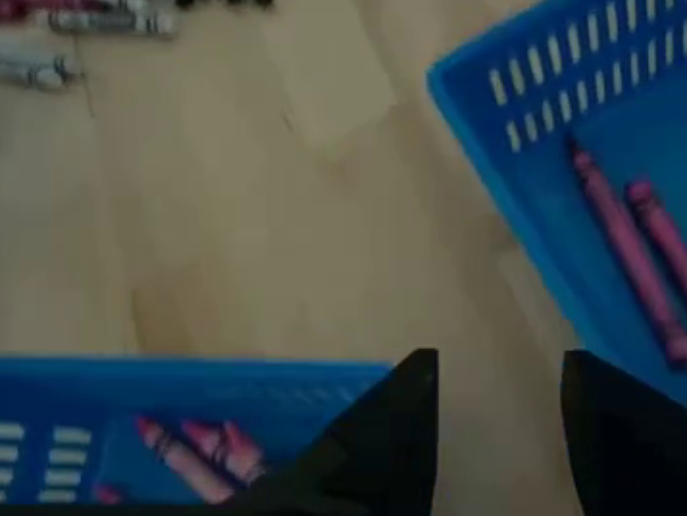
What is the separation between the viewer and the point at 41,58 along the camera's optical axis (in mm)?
334

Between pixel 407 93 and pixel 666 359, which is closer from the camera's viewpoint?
pixel 666 359

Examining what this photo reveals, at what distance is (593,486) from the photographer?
8.4cm

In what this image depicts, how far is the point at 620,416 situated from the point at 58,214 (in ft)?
0.93

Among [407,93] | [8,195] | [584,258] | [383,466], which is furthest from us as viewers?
[8,195]

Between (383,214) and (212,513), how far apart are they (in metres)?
0.21

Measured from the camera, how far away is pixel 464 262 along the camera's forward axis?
0.727ft

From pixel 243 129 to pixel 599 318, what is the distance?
0.556 ft

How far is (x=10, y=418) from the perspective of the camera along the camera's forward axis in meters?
0.22

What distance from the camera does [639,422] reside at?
0.231 feet

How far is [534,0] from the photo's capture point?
247 millimetres

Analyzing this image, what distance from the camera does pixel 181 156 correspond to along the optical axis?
288 millimetres

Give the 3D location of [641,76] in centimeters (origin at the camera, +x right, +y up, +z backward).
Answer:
(10.6, 6.5, -20.8)

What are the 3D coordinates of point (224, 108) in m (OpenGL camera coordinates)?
(-0.051, 0.065, -0.288)

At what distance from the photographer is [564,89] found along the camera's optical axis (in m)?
0.20

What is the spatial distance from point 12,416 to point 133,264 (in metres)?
0.08

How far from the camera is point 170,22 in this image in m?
0.31

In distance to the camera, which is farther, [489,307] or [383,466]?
[489,307]

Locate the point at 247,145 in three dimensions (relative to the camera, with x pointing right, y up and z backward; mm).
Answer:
(-39, 48, -277)

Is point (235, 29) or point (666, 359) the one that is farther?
point (235, 29)

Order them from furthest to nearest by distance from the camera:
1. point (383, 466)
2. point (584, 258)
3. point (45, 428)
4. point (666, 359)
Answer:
point (45, 428)
point (584, 258)
point (666, 359)
point (383, 466)

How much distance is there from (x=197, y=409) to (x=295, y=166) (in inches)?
4.08

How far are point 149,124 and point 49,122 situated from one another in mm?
57
